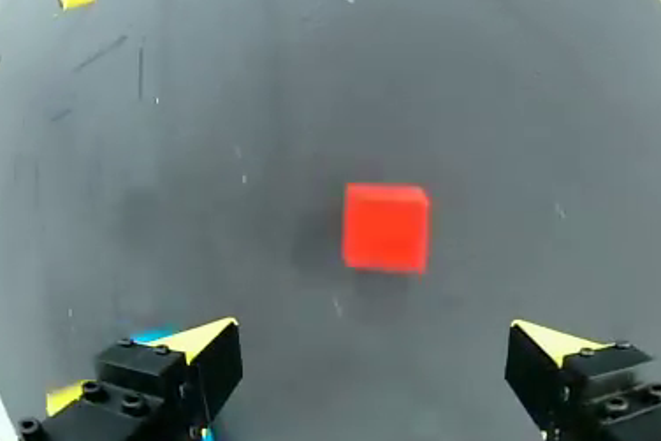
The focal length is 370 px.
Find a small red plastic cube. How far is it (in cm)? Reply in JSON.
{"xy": [384, 216], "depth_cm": 14.4}
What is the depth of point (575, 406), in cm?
6.2
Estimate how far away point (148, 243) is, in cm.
18.7
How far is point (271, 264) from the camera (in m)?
0.179
